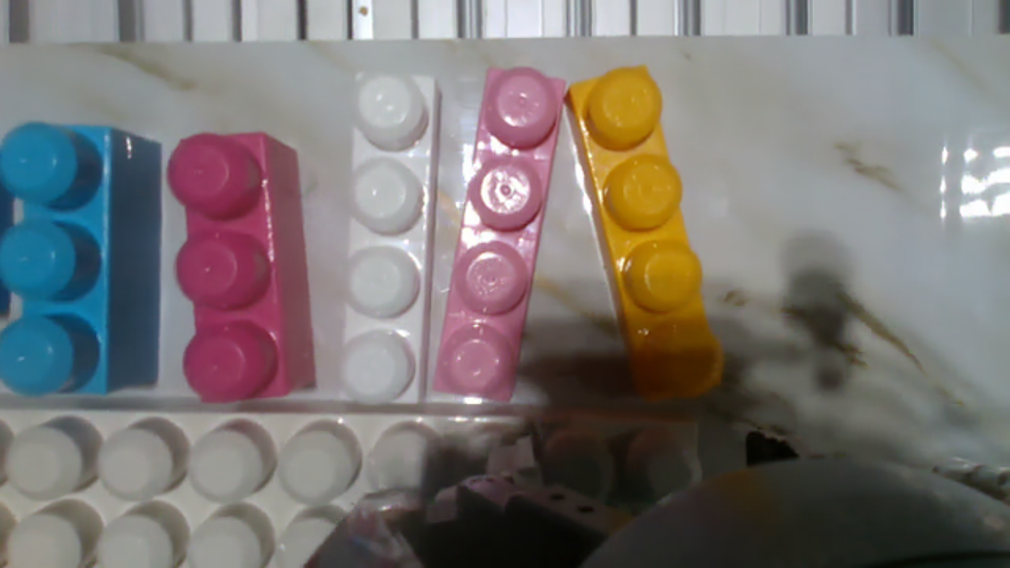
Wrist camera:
the yellow brick at (616, 101) width estimate:
3.0 cm.
the magenta brick at (232, 172) or the yellow brick at (616, 101) larger:
The yellow brick.
